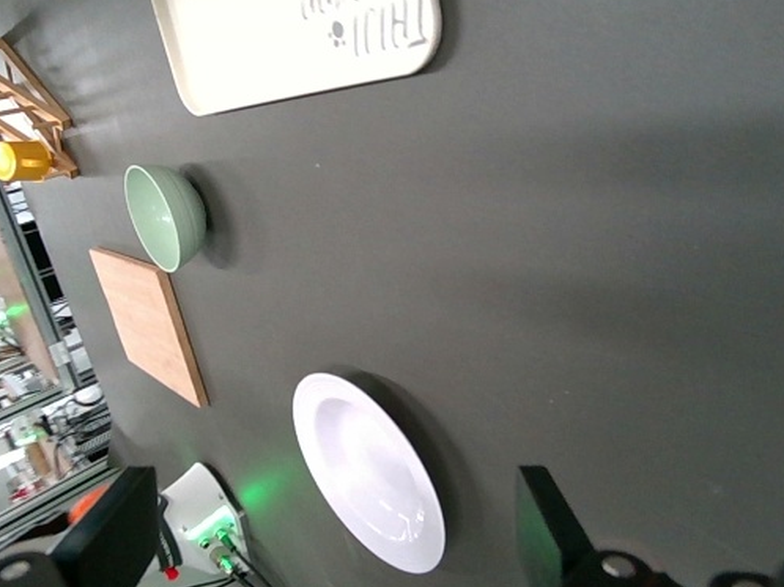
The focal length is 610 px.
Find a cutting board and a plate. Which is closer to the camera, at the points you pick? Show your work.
Cutting board: at (137, 291), depth ≈ 100.4 cm
Plate: at (366, 466), depth ≈ 65.5 cm
Depths: 65.5 < 100.4
Answer: plate
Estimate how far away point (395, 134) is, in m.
0.448
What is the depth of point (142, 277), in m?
0.964
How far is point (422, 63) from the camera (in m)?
0.398
